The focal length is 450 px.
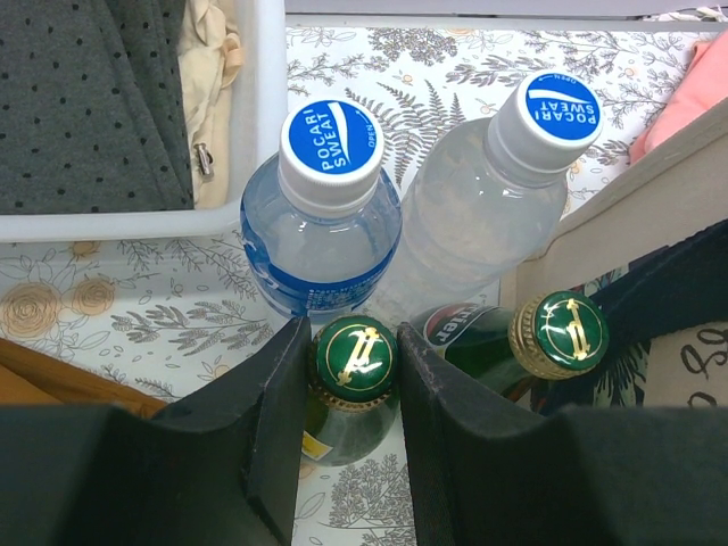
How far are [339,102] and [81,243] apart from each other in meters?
0.268

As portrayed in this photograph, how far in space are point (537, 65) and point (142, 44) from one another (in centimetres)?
33.6

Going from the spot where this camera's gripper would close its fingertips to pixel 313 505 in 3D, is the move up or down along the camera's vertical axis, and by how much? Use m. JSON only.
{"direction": "down", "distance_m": 0.127}

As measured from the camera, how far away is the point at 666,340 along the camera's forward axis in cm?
16.3

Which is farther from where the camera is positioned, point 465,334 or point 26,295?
point 26,295

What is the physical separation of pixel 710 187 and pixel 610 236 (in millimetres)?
62

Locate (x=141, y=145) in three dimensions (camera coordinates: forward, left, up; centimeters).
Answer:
(27.0, 13.0, 8.0)

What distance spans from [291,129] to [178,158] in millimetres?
194

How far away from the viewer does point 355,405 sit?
129 mm

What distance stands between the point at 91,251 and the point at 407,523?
283mm

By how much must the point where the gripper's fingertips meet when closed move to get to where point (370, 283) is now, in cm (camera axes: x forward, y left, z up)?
(2.0, -0.7, 1.5)

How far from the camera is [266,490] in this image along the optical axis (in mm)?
93

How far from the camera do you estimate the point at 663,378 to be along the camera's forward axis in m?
0.158

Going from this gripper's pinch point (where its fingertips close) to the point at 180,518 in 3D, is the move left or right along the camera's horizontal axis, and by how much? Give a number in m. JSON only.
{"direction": "left", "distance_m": 0.021}

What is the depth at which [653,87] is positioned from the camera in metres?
0.421

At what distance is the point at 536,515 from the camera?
0.153ft

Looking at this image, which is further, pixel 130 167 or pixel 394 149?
pixel 394 149

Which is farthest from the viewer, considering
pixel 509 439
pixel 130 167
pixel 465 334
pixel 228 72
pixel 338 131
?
pixel 228 72

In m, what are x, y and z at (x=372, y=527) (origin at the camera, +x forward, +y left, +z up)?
(0.281, -0.011, -0.159)

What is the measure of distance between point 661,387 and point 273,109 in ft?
0.719

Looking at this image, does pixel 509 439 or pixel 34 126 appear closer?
pixel 509 439

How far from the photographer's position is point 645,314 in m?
0.156

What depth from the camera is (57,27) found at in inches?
10.72

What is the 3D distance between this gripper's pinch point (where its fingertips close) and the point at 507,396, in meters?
0.076

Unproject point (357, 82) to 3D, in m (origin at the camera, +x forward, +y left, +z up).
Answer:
(0.383, -0.002, 0.168)

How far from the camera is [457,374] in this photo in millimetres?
98

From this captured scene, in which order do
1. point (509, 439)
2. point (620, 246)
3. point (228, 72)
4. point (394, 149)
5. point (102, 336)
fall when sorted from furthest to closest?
1. point (394, 149)
2. point (228, 72)
3. point (102, 336)
4. point (620, 246)
5. point (509, 439)
